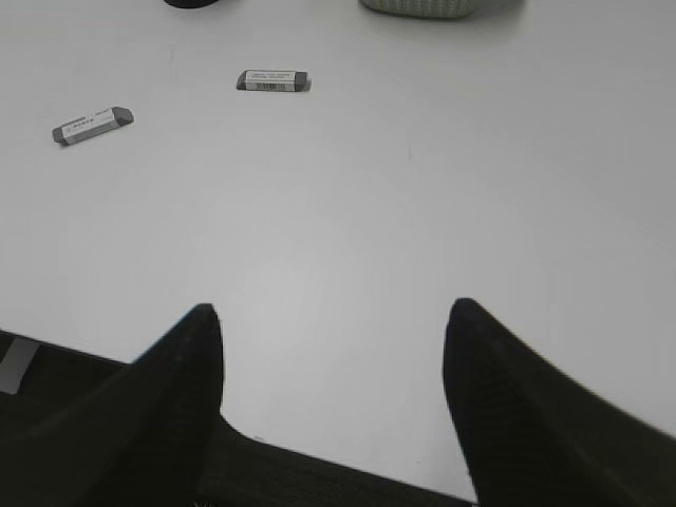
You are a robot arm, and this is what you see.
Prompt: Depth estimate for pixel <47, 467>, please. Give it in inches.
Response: 2.5 inches.

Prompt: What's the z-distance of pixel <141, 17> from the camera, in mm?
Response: 521 millimetres.

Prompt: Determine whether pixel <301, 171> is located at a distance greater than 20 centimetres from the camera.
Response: Yes.

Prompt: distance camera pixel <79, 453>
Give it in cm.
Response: 6.6 centimetres.

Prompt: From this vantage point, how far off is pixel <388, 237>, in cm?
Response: 37.8 centimetres.

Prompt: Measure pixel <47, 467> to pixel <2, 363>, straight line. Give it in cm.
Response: 125.8 centimetres.

